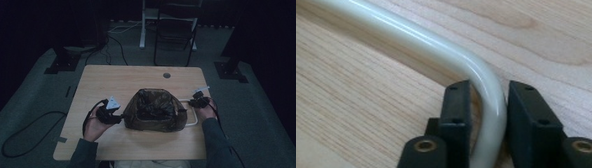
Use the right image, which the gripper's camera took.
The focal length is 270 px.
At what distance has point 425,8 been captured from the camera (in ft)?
0.426

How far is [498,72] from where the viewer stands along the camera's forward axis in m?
0.118

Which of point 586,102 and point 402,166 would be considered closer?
point 402,166

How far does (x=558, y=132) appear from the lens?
71mm

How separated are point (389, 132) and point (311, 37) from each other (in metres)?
0.058

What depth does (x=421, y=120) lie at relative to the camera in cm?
11.3

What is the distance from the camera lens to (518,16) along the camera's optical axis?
0.126m

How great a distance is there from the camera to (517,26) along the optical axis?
0.125 meters

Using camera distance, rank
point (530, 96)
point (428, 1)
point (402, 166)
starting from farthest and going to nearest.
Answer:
1. point (428, 1)
2. point (530, 96)
3. point (402, 166)

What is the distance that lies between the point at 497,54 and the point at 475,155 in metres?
0.051

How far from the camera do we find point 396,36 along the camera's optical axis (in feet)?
0.378

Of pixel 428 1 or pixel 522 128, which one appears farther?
pixel 428 1

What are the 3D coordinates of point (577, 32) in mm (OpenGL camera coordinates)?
(63, 24, -122)

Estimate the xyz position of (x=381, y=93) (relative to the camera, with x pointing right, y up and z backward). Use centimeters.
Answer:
(-2.7, -0.4, -11.7)

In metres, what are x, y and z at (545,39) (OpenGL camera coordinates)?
(0.047, 0.021, -0.122)

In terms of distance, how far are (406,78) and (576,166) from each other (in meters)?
0.078

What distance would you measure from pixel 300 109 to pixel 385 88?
36mm

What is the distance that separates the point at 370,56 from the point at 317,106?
3.1 centimetres

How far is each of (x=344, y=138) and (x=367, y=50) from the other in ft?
0.132

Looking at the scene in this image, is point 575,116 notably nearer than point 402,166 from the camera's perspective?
No

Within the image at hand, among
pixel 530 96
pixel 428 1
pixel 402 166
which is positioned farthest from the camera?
pixel 428 1

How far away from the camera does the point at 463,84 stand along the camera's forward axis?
3.65 inches

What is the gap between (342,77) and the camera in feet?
0.395
